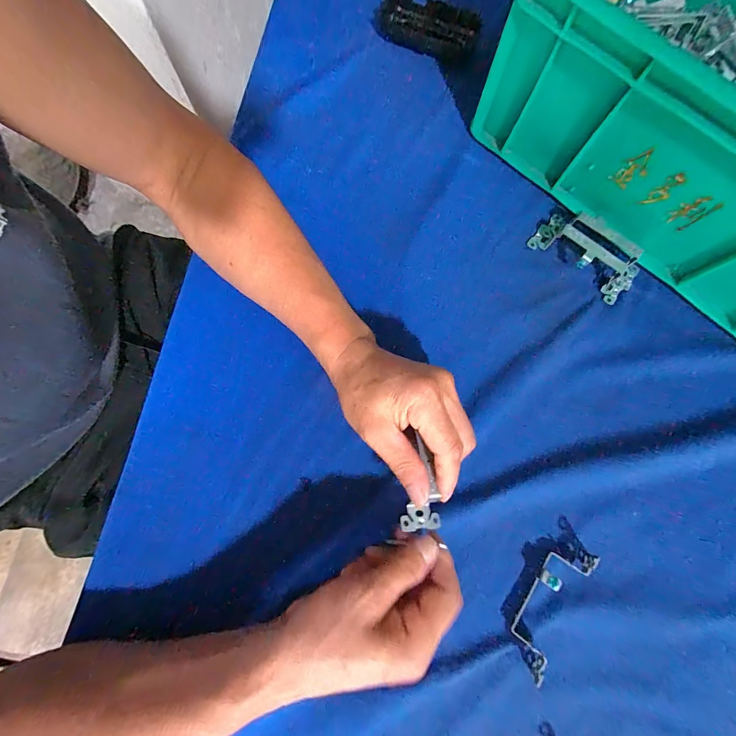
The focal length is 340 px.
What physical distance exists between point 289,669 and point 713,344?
466mm

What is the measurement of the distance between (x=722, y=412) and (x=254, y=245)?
0.454 m

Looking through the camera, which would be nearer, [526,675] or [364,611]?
[364,611]

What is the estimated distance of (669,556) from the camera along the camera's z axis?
1.004 feet

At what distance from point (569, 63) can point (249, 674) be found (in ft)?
1.621

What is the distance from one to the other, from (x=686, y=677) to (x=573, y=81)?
502mm

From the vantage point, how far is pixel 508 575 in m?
0.294

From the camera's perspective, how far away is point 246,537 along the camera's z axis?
0.299m

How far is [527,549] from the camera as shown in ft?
0.983

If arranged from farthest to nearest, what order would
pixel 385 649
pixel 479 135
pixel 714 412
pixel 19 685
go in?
1. pixel 479 135
2. pixel 714 412
3. pixel 19 685
4. pixel 385 649

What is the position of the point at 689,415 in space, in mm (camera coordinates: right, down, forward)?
(304, 44, 323)

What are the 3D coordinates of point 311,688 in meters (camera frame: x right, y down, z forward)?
(-0.034, 0.196, 0.209)

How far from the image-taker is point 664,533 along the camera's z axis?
1.013ft

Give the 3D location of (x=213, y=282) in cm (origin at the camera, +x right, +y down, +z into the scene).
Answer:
(-14.6, -8.1, 32.3)

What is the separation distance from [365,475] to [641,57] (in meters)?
0.376

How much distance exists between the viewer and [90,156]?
0.230 m

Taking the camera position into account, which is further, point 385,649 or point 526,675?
point 526,675

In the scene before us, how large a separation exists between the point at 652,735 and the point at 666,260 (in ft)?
1.342

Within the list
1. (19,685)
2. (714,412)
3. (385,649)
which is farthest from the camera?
(714,412)

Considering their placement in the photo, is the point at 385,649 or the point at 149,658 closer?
the point at 385,649

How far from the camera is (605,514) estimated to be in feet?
1.011

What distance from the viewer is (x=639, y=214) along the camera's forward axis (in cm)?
32.4

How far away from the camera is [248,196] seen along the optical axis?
0.282 metres
